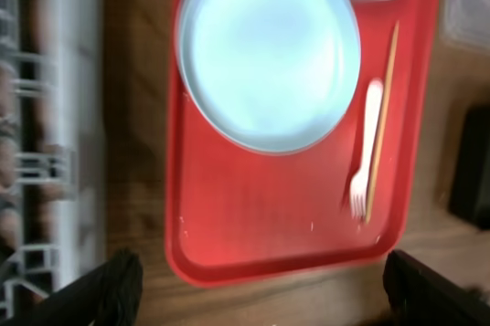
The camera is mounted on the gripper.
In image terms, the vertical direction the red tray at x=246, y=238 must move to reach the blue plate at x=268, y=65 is up.
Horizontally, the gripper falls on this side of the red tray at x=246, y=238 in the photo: right
